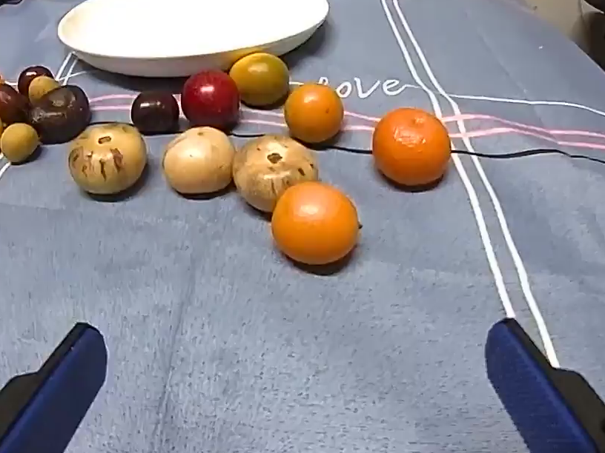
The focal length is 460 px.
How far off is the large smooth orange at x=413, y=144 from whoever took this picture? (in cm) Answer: 24.0 cm
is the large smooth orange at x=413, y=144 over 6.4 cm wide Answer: no
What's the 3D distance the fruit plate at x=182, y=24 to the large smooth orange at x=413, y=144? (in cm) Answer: 29.7 cm
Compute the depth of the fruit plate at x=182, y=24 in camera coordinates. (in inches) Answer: 16.9 in
